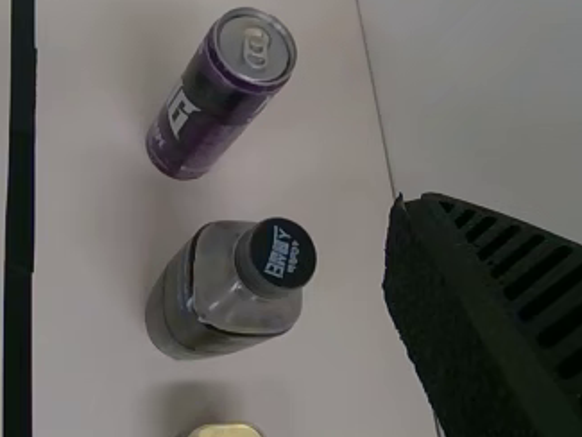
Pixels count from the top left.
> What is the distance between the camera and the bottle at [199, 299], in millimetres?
Approximately 387 millimetres.
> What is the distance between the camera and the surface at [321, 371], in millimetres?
Approximately 539 millimetres.
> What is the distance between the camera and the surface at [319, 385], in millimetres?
Approximately 534 millimetres.
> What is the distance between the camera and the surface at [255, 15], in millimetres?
Approximately 429 millimetres.
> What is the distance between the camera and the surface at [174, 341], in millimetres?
Approximately 446 millimetres.
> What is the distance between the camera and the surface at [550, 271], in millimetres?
Approximately 93 millimetres.
